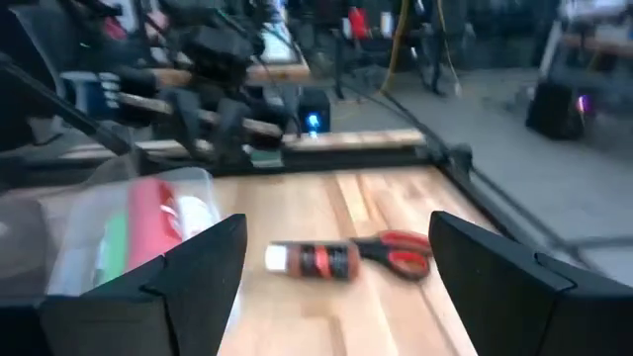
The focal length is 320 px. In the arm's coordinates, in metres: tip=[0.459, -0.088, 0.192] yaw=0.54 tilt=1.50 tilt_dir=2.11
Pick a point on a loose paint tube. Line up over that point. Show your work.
Loose paint tube: pixel (316, 259)
Where the gripper would land: below the picture
Gap right in the picture ~ -0.016 m
Gap up in the picture ~ 0.182 m
Picture right, in the arm's axes = (cos(yaw), sin(yaw)) = (cos(0.54), sin(0.54)) = (0.858, 0.514)
Picture up, in the arm's axes = (-sin(yaw), cos(yaw)) = (-0.514, 0.858)
Move = gap right * picture right + gap up * picture up = -0.016 * (0.858, 0.514) + 0.182 * (-0.514, 0.858) = (-0.107, 0.148) m
Goal = tip + move = (0.459, -0.088) + (-0.107, 0.148) = (0.352, 0.060) m
Length of the move = sqrt((-0.107)**2 + 0.148**2) = 0.183 m
Lined up to begin with (within 0.02 m)? 0.183 >= 0.02, so no
